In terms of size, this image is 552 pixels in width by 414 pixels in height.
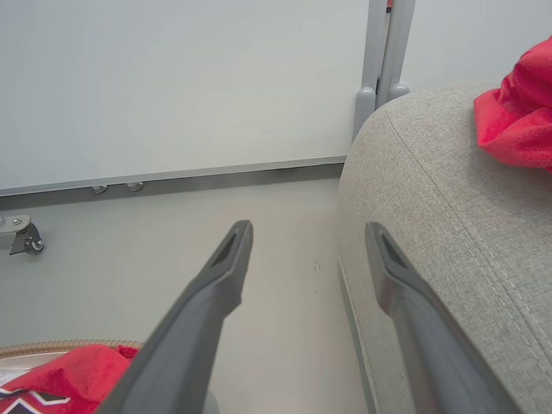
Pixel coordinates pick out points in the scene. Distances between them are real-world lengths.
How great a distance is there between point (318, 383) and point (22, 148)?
0.733 metres

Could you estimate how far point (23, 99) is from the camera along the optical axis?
0.541 metres

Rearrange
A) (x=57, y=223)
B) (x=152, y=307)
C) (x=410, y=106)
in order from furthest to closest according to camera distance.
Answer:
(x=57, y=223), (x=152, y=307), (x=410, y=106)

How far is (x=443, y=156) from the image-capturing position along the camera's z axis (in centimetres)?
21.3

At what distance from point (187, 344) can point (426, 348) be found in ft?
0.178

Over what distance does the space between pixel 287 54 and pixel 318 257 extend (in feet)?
1.253

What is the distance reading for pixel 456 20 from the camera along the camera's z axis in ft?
1.538

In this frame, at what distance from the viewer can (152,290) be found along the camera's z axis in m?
0.539

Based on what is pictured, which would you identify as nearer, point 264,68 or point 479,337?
point 479,337

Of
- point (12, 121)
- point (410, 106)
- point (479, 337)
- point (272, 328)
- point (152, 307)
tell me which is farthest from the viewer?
point (12, 121)

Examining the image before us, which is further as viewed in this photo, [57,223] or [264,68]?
[57,223]

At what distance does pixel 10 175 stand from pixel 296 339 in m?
0.722

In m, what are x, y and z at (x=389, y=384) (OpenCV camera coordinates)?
(0.097, 0.152, 0.231)

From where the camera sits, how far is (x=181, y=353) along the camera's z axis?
6.3 cm

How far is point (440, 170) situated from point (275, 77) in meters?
0.409

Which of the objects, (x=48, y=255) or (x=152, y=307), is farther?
(x=48, y=255)

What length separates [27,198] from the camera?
0.781 meters

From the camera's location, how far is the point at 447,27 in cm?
47.6

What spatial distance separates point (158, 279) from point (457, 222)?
52.8 cm

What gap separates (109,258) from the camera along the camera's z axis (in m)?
0.606

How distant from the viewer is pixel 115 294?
541 millimetres

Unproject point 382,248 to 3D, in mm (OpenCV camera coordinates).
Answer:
(36, 14, 92)

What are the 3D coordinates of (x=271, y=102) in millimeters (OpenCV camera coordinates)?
(-8, -209, 562)
